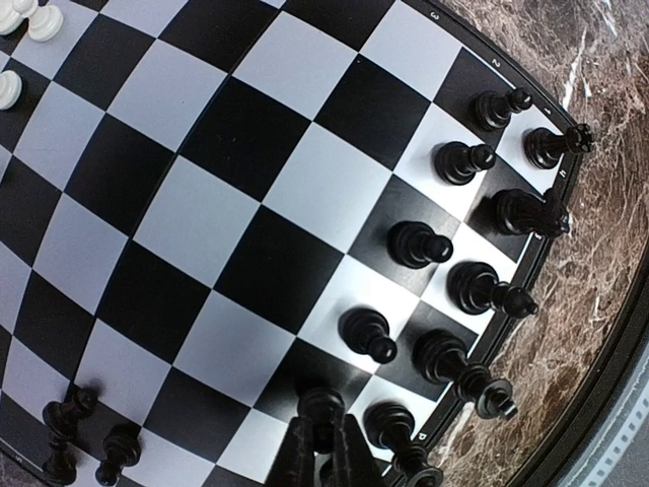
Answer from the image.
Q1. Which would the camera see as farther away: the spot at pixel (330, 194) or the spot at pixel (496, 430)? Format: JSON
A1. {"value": "spot at pixel (496, 430)"}

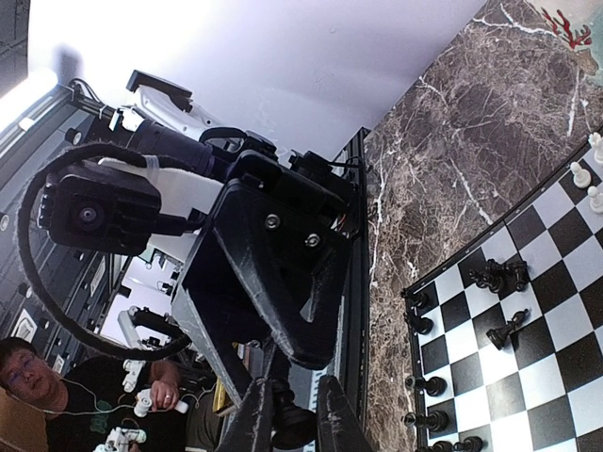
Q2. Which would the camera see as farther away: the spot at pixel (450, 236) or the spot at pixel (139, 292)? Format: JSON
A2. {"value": "spot at pixel (139, 292)"}

